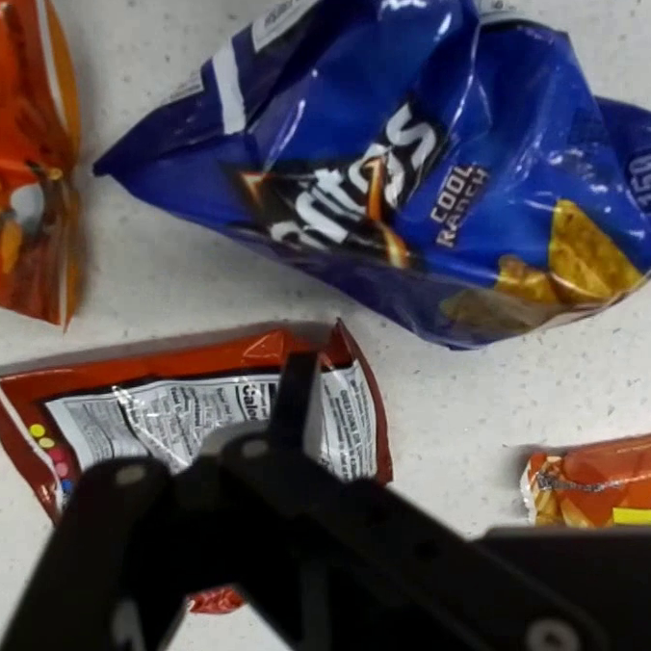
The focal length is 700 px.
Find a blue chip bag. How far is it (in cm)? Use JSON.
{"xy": [390, 139], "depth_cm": 17.8}
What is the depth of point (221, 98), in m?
0.195
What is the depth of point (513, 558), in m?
0.090
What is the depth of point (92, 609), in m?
0.079
